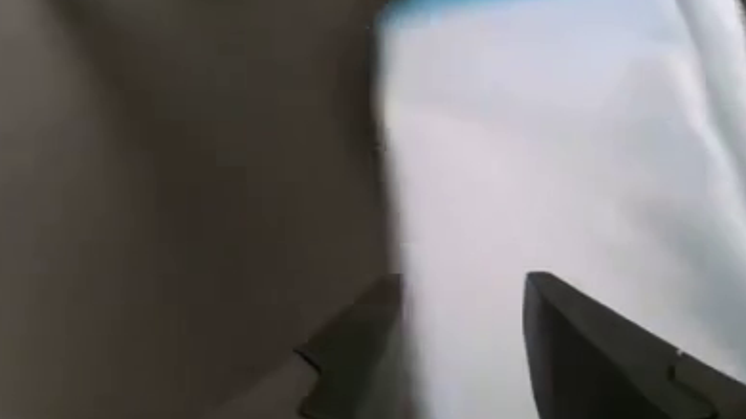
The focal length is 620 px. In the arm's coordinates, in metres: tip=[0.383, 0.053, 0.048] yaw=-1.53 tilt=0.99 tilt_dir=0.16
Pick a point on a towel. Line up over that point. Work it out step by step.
Towel: pixel (592, 173)
Where the gripper would land: (486, 396)
Error right in the picture ≈ 0.036 m
Error up in the picture ≈ 0.063 m
Picture right, in the arm's axes = (cos(yaw), sin(yaw)) = (cos(-1.53), sin(-1.53)) = (0.041, -0.999)
Picture up, in the arm's axes = (-sin(yaw), cos(yaw)) = (0.999, 0.041)
Move = error right × picture right + error up × picture up = 0.036 × (0.041, -0.999) + 0.063 × (0.999, 0.041) = (0.064, -0.033) m
New position = tip + move = (0.383, 0.053) + (0.064, -0.033) = (0.447, 0.020) m
Length of the move = √(0.064² + (-0.033)²) = 0.072 m
Already lined up (within 0.02 m)? 0.072 ≥ 0.02, so no
